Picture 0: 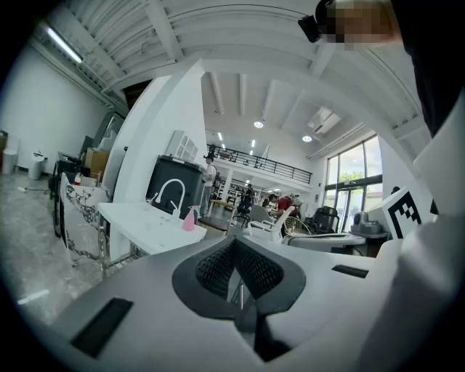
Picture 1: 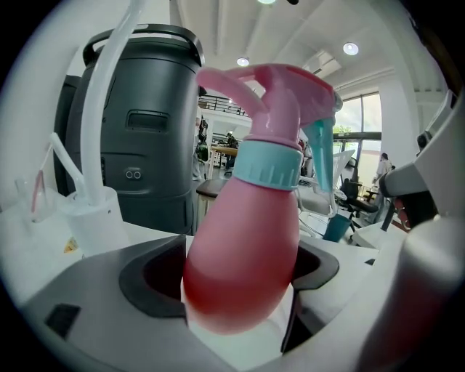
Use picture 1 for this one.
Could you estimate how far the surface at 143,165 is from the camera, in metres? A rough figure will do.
0.3

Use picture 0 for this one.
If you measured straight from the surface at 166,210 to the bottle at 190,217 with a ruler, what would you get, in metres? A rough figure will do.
0.4

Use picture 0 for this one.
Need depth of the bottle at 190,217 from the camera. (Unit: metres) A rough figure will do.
0.8

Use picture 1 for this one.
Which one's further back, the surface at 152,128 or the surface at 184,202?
surface at 184,202

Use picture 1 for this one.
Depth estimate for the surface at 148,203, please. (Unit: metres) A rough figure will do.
0.3

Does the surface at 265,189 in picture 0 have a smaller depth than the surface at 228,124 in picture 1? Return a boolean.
False

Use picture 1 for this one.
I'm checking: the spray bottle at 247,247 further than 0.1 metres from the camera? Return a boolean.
False

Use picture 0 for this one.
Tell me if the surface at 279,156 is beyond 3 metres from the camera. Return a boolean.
True

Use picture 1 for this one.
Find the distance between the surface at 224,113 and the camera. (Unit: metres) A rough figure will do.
4.9

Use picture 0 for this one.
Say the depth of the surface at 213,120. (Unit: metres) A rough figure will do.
6.5

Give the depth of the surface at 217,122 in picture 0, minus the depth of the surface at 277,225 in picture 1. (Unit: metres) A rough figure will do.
6.4

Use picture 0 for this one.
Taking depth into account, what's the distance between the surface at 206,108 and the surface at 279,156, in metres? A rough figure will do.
5.6

